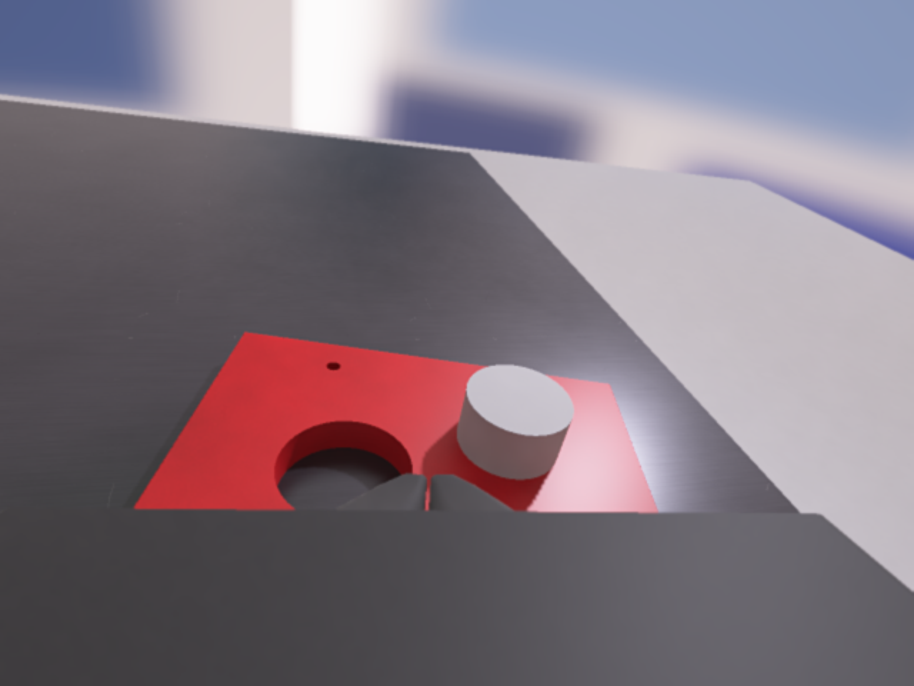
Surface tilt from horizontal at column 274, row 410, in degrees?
0°.

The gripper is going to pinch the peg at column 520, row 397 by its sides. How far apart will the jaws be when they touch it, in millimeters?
46 mm.

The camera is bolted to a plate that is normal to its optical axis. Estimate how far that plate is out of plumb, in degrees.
32°.

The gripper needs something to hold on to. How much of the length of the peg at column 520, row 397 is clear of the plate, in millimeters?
24 mm.

